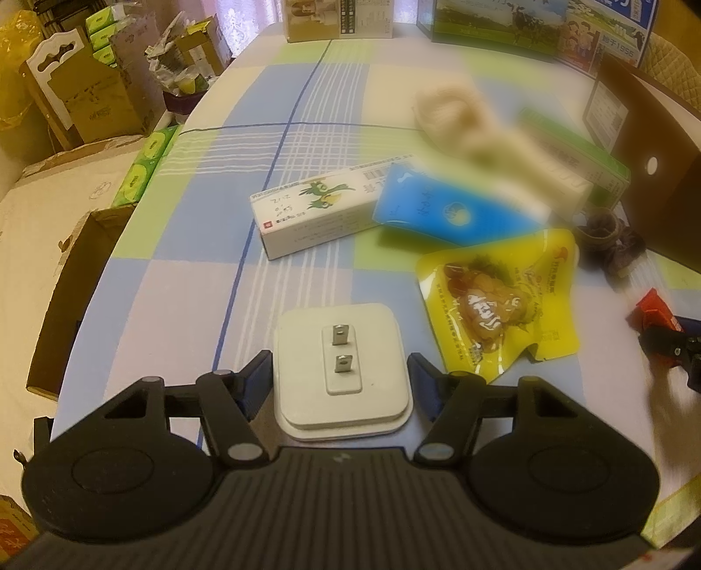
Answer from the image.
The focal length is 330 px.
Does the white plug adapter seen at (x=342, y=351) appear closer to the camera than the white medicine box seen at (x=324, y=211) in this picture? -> yes
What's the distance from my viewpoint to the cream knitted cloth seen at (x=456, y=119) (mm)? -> 237 mm
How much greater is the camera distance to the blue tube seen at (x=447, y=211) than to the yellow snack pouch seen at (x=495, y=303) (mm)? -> 32 mm
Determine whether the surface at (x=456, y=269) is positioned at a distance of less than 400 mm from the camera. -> yes
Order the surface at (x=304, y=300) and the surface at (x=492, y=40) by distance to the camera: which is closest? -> the surface at (x=304, y=300)
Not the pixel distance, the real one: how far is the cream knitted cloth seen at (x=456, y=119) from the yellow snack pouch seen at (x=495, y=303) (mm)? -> 163 mm
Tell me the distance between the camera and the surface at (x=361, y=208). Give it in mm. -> 203 mm
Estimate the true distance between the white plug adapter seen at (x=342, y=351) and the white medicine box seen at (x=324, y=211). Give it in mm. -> 92 mm
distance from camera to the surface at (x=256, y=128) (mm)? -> 297 mm
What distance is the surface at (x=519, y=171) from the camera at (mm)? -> 224 mm
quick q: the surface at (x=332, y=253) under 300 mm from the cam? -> yes
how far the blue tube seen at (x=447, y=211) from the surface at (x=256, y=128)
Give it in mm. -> 212 mm
